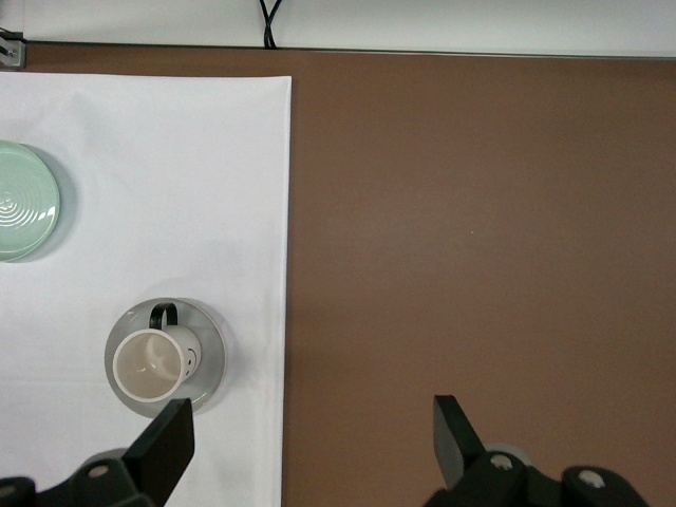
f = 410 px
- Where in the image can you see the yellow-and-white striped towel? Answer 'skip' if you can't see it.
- skip
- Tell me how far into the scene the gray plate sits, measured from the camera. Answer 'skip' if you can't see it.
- 61.6 cm
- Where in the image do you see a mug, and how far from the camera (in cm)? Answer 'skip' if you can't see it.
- <154, 364>, 60.0 cm
